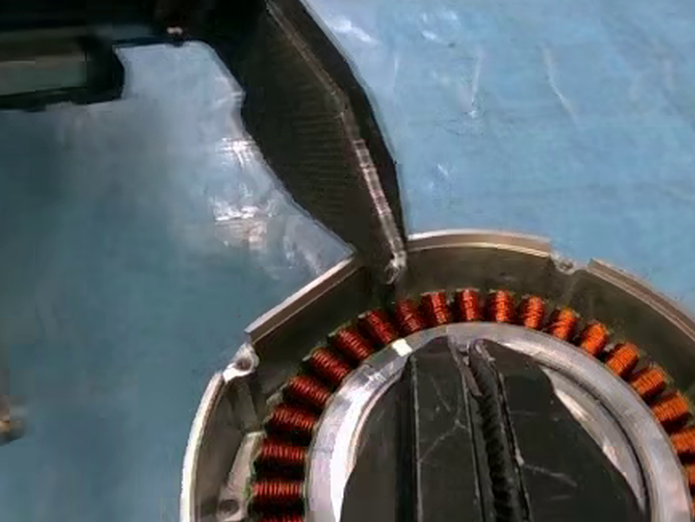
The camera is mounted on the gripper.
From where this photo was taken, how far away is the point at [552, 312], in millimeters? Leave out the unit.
116
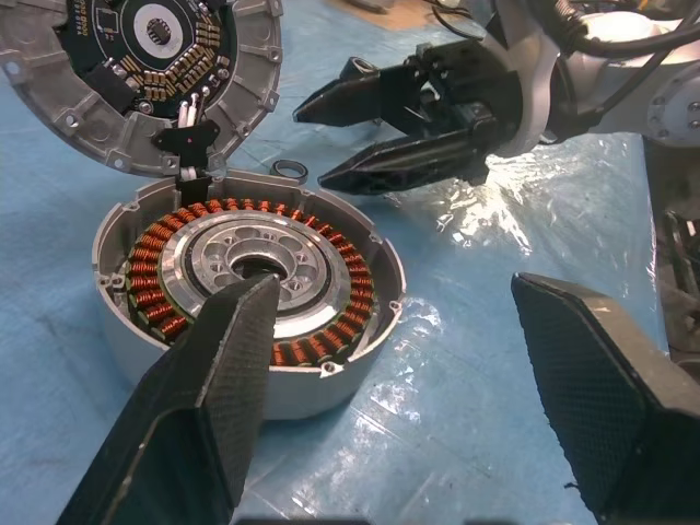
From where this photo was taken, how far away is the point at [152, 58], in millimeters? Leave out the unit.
137
